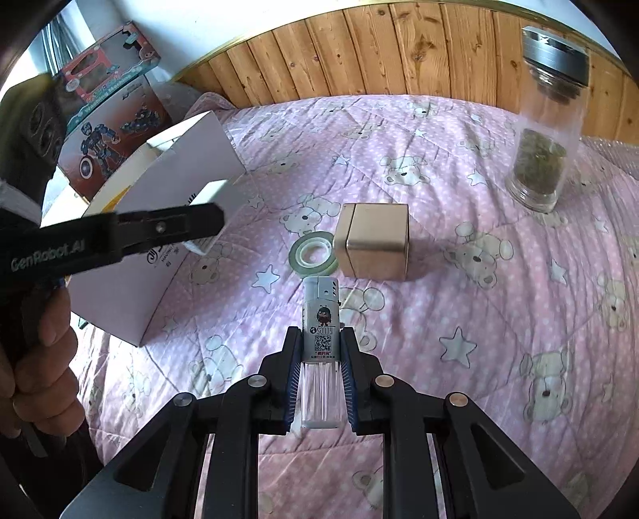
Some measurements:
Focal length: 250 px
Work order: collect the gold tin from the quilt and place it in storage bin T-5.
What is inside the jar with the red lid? The jar's lid is dark grey, not red, and it holds something green and dried-looking.
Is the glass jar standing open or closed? The glass jar is closed with its lid on.
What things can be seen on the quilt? A lighter, tape roll, gold tin, glass jar and boxes
Along the viewing direction, how far away is the spot at pixel <188, 126>? 29.1 centimetres
Is the tape roll at <314, 254> farther from the camera than the gold tin at <374, 246>? (yes/no) yes
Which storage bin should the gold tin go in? Bin T-5
